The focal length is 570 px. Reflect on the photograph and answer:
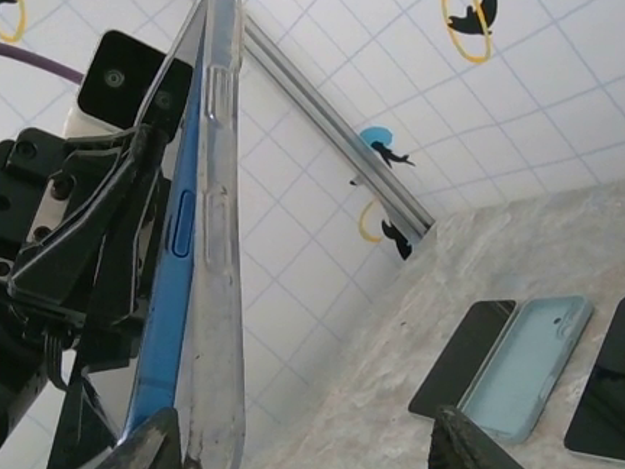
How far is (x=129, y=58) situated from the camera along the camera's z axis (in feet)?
0.82

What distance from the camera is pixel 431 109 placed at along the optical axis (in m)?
0.76

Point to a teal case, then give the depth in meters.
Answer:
(533,365), 0.499 meters

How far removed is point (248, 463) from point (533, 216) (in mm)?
486

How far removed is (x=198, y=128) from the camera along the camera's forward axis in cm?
13.7

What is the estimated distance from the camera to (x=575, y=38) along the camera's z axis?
548 mm

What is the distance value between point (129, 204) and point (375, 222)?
0.78m

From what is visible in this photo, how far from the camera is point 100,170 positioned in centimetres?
21.6

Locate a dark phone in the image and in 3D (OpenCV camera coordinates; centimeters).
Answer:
(465, 358), at (15.2, 12.3, 56.9)

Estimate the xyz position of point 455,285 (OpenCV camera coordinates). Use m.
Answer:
(0.177, 0.064, 0.711)

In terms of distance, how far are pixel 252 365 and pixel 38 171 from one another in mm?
653

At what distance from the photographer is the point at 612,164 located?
2.073ft

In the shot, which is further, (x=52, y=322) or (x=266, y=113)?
(x=266, y=113)

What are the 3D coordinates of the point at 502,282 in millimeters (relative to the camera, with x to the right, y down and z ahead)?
(212, 54, 637)

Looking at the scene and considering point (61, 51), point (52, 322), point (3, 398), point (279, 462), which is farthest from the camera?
point (61, 51)

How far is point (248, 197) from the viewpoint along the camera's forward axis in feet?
2.81

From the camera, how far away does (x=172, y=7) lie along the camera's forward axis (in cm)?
83.2

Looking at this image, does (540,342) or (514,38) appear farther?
(514,38)

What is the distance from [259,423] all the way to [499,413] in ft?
1.44
